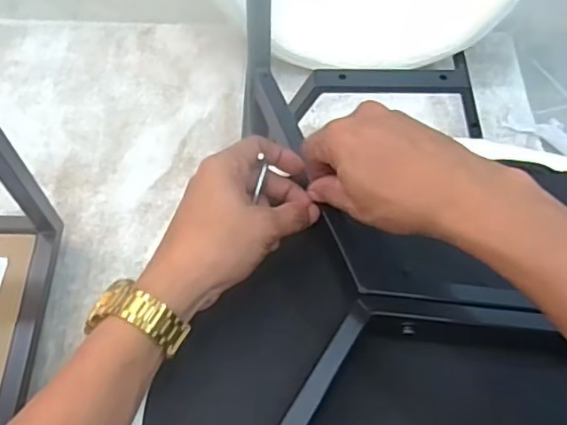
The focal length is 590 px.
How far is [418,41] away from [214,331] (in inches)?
30.64

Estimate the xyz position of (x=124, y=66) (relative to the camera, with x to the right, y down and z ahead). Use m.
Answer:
(-0.287, -0.264, 1.055)

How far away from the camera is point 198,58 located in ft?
3.473

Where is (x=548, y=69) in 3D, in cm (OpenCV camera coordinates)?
(52.0, -28.1, 112.4)

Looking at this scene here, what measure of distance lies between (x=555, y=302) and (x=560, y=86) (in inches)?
36.65

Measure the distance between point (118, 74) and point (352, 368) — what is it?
819 mm

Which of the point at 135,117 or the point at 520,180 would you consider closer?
the point at 520,180

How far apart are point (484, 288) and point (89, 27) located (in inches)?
37.15

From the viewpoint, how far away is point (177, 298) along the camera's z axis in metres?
0.355

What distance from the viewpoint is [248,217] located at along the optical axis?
0.385 m

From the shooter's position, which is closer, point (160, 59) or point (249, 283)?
point (249, 283)

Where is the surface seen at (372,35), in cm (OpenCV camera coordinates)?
(16.3, -32.4, 105.3)

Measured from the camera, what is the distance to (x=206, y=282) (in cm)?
36.6

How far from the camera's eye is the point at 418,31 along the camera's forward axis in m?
1.020

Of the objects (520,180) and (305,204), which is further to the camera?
(305,204)

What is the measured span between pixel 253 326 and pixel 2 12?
1.003 meters

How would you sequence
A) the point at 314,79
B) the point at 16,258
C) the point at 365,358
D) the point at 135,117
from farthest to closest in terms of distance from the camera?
the point at 135,117, the point at 16,258, the point at 314,79, the point at 365,358

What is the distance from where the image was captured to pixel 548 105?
1060 millimetres

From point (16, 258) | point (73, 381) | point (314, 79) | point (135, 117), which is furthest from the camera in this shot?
point (135, 117)

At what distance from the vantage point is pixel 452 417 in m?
0.382

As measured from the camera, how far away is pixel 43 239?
83.6cm

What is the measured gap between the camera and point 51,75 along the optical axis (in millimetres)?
1047

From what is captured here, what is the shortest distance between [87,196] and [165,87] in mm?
244
